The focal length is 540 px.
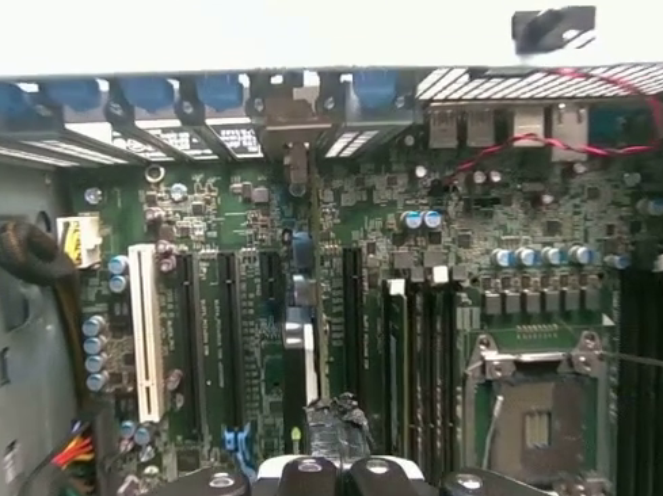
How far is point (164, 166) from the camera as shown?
10.17 inches

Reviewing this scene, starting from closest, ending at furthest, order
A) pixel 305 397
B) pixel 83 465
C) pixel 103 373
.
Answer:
pixel 305 397 → pixel 83 465 → pixel 103 373

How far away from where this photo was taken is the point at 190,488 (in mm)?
97

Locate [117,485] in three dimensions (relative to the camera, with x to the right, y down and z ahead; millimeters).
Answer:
(-107, 119, 258)

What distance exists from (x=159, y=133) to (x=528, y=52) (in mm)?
114

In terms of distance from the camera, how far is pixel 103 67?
11.1cm

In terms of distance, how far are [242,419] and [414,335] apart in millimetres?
97

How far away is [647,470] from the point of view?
287 mm

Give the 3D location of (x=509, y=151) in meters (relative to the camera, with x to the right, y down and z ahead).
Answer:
(0.087, -0.048, 0.267)

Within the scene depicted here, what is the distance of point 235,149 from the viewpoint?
249 mm

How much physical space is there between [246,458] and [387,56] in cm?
21.4

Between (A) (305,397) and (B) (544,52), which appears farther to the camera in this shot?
(A) (305,397)

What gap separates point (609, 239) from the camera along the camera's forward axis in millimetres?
279

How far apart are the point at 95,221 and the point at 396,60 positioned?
0.618 ft

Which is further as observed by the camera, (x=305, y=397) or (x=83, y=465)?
(x=83, y=465)

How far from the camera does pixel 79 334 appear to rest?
256mm

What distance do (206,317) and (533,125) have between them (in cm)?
17.9

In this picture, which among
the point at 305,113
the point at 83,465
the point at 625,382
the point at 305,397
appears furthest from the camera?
the point at 625,382

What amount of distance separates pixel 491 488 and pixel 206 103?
116 millimetres

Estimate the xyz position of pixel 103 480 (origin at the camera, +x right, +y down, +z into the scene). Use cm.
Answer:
(-10.8, 11.0, 24.5)

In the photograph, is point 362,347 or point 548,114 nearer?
point 548,114

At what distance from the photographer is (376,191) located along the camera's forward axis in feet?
0.878

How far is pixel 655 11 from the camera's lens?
0.393ft
